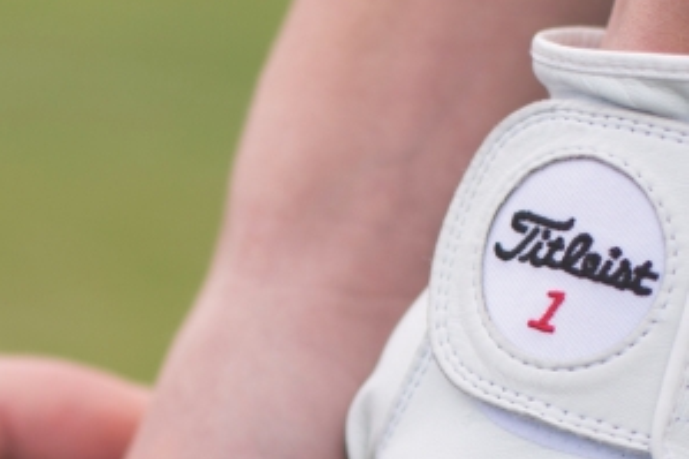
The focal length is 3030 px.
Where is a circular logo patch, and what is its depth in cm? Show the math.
Location: (572, 261)
Edge pixels: (538, 358), (609, 164)
Apparent size = sqrt((609 - 538)^2 + (358 - 164)^2) = 207 px
Physical size ≈ 4.0 cm
Distance = focal length * physical size / apparent size = 3030 * 4.0 / 207 = 58.6 cm
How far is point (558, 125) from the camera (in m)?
0.584
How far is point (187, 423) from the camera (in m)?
0.683
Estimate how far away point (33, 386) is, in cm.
78.8
